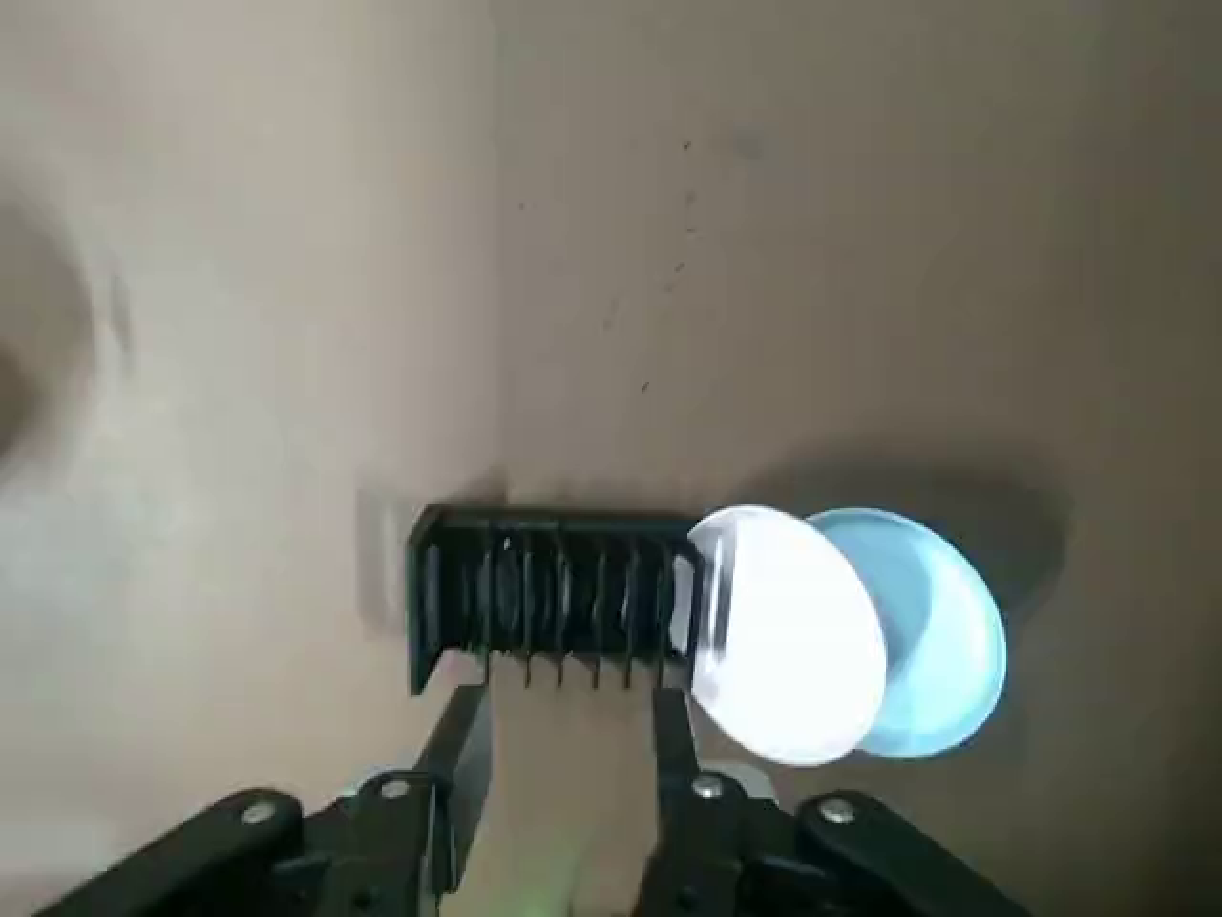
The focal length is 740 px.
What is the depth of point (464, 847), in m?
0.12
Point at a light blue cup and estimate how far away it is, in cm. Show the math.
Location: (940, 616)
Edges: (891, 512), (946, 750)
Span in pixels = √((946 - 891)² + (750 - 512)²) = 244 px
Physical span ≈ 17.1 cm
Depth = focal length · physical span / span in pixels = 740 · 17.1 / 244 = 51.9 cm
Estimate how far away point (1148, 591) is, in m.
0.62
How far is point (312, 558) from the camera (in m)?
0.58
